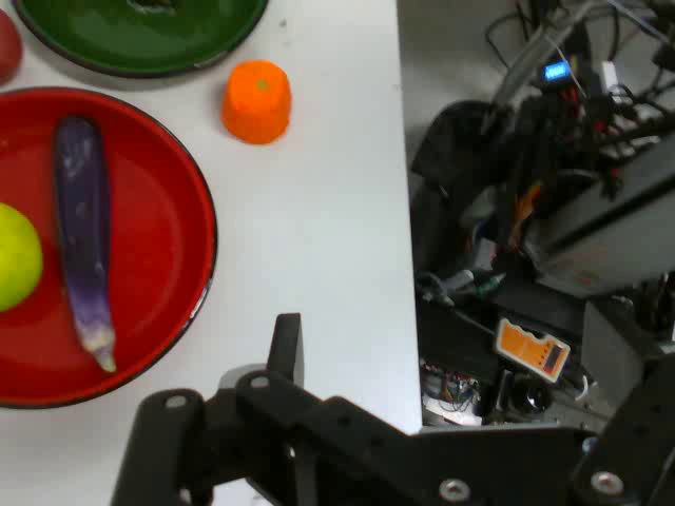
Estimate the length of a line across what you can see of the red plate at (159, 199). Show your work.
Actual size ≈ 22.3 cm
Opposite edges: (108, 97), (108, 392)
Size in the image = 392 - 97 = 295 px
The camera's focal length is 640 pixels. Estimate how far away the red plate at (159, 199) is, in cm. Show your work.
Depth = focal length · actual size / size in the image = 640 · 22.3 / 295 = 48.4 cm
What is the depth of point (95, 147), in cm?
48.5
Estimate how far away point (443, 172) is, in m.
0.993
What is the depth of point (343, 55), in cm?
59.1
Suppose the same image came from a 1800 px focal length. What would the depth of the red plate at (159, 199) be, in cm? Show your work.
Depth = focal length · actual size / size in the image = 1800 · 22.3 / 295 = 136.1 cm
